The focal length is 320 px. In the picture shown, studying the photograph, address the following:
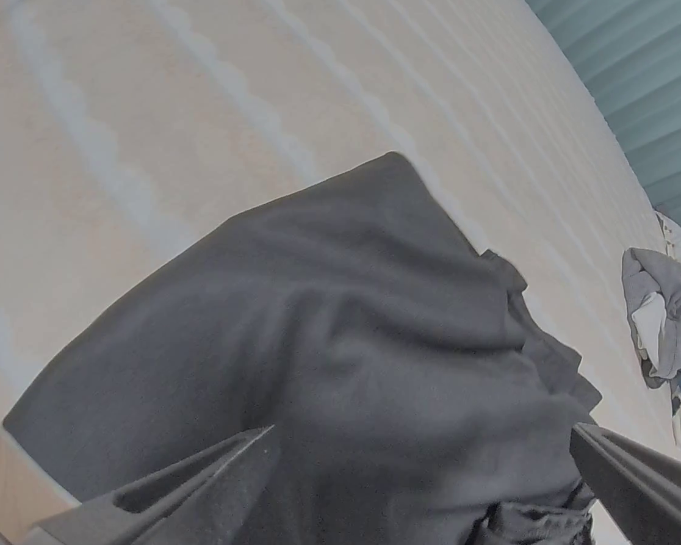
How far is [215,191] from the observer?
13.8 cm

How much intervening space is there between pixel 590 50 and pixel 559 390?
1548 mm

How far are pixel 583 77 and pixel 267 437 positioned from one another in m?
1.676

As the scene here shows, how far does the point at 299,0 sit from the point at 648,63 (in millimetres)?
1541

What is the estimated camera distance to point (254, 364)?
0.114 metres

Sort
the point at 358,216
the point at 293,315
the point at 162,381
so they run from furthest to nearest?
the point at 358,216, the point at 293,315, the point at 162,381

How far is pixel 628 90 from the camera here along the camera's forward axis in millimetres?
883

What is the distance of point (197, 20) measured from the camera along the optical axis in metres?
0.156

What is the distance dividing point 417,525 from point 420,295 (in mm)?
107

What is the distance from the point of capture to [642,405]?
1.022 ft

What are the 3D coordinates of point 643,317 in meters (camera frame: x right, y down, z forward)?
(0.447, 0.068, 0.332)

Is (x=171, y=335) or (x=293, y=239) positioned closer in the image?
(x=171, y=335)

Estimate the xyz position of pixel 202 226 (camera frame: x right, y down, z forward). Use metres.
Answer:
(-0.058, -0.019, 0.132)

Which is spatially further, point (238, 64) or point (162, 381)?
point (238, 64)

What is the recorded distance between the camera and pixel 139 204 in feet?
0.399

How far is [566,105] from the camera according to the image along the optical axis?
50.5cm

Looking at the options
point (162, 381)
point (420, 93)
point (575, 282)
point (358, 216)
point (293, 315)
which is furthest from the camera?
point (575, 282)

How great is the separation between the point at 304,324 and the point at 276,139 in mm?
97

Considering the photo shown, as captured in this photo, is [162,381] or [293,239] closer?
[162,381]

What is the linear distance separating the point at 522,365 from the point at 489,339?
0.150ft

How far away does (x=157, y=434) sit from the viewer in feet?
0.310

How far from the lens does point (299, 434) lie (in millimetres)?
113

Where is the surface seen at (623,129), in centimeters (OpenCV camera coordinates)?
(124.7, -68.5, 99.3)
